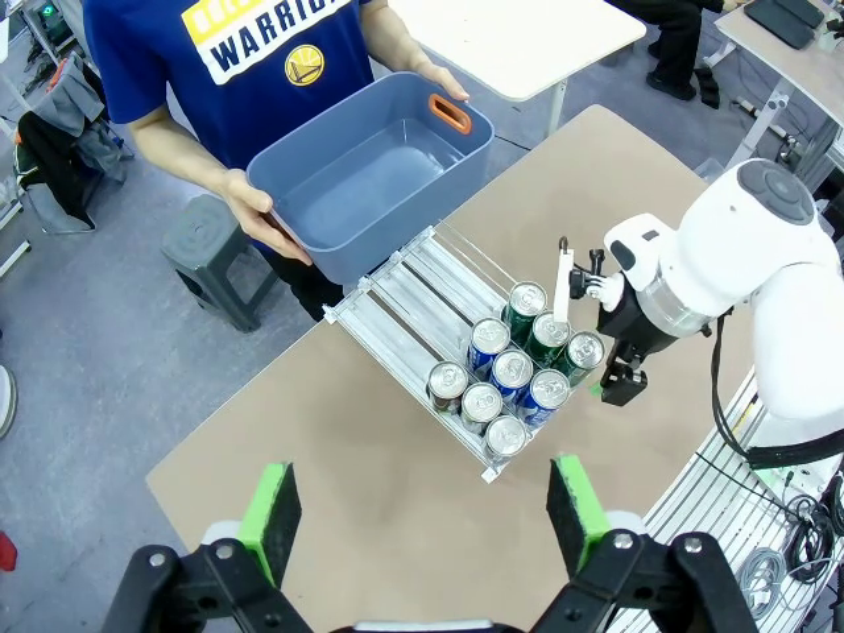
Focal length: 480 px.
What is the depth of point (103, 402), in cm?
165.2
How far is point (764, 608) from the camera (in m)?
0.63
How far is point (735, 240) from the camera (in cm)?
30.3
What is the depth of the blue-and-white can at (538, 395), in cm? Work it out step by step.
True size ≈ 4.6 cm
Edges: (528, 388), (557, 409)
Size in pixels = √((557 − 528)² + (409 − 388)²) = 36 px
Distance = focal length × true size ÷ size in pixels = 480 × 4.6 ÷ 36 = 61.3 cm
